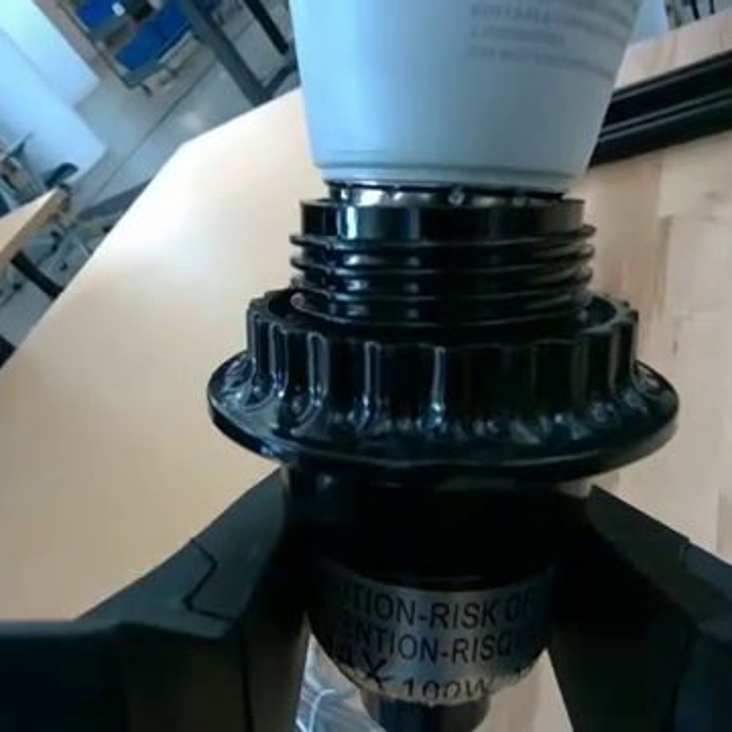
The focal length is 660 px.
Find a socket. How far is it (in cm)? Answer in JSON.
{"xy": [440, 397], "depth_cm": 6.6}
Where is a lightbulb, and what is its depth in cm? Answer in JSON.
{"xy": [460, 82], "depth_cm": 6.4}
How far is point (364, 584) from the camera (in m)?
0.075
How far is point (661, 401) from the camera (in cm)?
7.5
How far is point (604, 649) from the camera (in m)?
0.073
